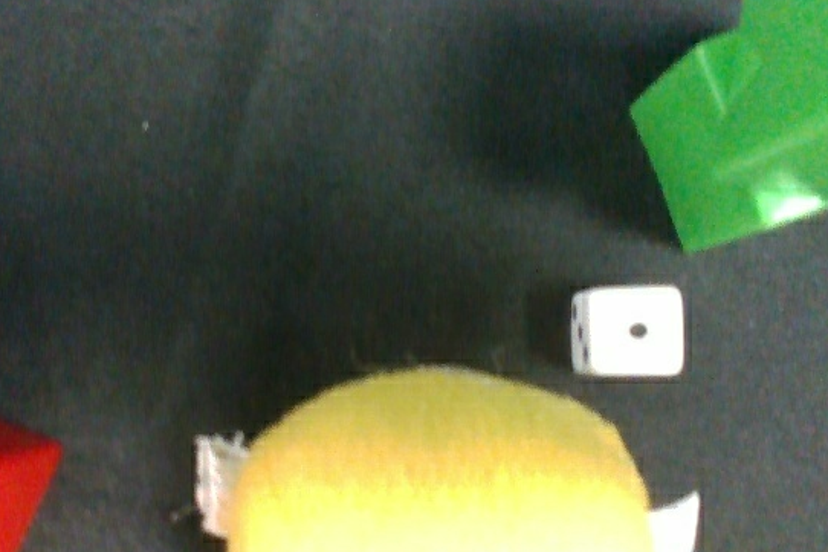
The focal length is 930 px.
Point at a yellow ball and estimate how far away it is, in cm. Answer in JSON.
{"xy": [448, 540], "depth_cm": 12.4}
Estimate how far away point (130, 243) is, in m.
0.18
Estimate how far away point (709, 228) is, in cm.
16.6
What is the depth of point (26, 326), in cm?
18.6
